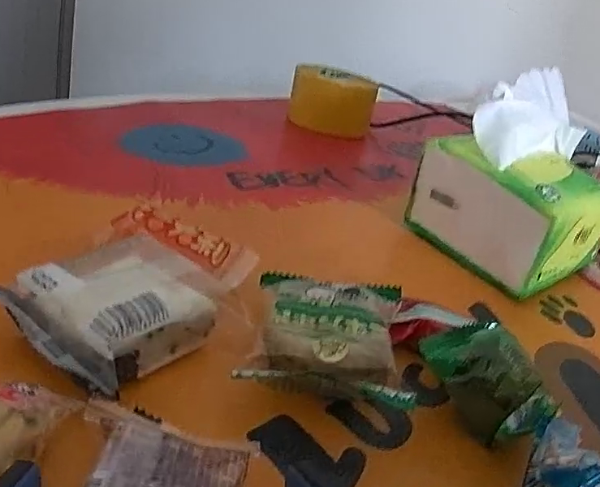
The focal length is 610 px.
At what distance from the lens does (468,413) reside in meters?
0.217

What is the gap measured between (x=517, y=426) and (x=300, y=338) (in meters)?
0.087

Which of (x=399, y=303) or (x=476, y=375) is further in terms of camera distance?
(x=399, y=303)

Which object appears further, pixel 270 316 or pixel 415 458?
pixel 270 316

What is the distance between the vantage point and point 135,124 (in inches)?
18.18

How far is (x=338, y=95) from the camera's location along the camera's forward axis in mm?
532

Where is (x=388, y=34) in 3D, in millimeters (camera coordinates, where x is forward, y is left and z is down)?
(966, -158, -348)

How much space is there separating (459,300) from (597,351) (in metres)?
0.090

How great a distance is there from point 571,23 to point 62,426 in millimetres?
811

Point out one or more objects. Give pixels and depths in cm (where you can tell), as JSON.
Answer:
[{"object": "green tissue box", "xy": [511, 209], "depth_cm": 32.7}, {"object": "dark green packet", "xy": [485, 379], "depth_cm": 21.4}, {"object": "clear bread packet", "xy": [114, 312]}, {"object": "yellow tape roll", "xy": [334, 100], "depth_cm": 53.3}, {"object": "green-and-white packet", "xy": [326, 331], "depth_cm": 22.4}]

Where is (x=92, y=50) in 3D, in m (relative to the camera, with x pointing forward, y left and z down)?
(1.725, 0.606, -0.611)

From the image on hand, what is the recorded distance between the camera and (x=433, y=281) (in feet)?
1.097

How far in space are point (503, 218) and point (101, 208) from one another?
22.6 centimetres

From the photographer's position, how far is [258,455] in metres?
0.189

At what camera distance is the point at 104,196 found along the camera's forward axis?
0.336 meters

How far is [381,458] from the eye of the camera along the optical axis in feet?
0.663

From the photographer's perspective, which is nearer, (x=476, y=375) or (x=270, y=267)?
(x=476, y=375)

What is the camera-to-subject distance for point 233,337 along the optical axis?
0.242m
